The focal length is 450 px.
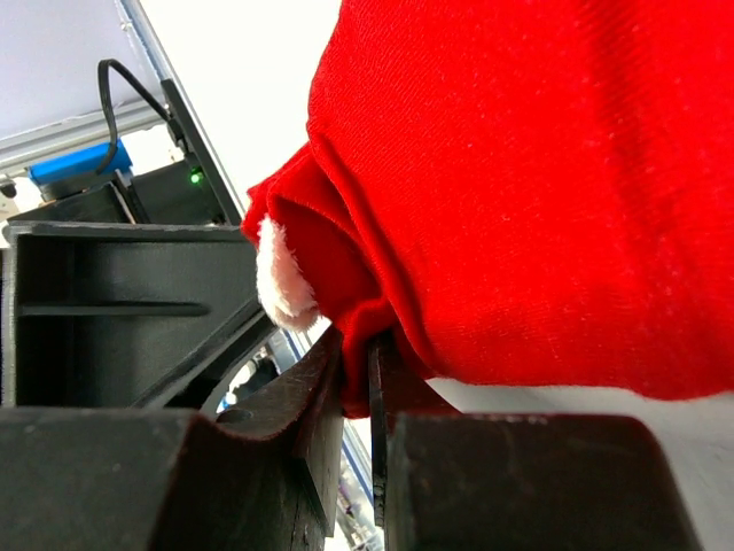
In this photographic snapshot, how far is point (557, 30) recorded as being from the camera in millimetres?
61

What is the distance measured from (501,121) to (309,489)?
67mm

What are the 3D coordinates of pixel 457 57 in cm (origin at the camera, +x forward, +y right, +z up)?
(7.4, 1.3, 3.6)

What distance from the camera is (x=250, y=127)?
217mm

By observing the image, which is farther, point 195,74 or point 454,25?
point 195,74

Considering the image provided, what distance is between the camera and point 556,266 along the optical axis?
0.257ft

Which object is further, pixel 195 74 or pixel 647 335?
pixel 195 74

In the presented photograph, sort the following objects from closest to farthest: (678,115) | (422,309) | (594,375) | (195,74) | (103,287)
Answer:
(678,115)
(594,375)
(422,309)
(103,287)
(195,74)

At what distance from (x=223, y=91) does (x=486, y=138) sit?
0.20 metres

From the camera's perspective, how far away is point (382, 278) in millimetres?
109

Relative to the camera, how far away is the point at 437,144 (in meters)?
0.09

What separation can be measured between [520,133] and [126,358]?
123 mm

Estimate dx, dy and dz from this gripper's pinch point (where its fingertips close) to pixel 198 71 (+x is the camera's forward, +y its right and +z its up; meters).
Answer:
(0.126, -0.104, 0.143)

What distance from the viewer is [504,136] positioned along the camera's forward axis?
7.6 cm

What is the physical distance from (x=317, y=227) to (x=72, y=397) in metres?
0.10

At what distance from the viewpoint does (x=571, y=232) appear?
74mm

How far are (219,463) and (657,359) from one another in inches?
2.60

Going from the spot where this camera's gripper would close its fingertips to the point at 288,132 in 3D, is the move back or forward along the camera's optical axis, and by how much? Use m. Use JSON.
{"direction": "forward", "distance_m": 0.019}

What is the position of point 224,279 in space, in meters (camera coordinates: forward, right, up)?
(0.130, -0.044, -0.002)

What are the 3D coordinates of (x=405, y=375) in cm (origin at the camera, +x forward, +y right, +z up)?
(9.4, 0.6, -2.1)

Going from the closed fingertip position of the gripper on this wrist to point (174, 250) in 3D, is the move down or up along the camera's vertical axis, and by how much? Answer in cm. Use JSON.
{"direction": "up", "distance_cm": 2.5}

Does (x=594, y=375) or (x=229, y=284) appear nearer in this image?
(x=594, y=375)

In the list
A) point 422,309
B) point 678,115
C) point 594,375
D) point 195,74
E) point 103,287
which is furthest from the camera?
point 195,74

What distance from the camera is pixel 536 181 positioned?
7.5 centimetres

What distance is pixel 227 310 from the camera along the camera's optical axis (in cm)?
13.1

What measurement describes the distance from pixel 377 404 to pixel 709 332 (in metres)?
0.05

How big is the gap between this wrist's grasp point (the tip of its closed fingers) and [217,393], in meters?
0.07
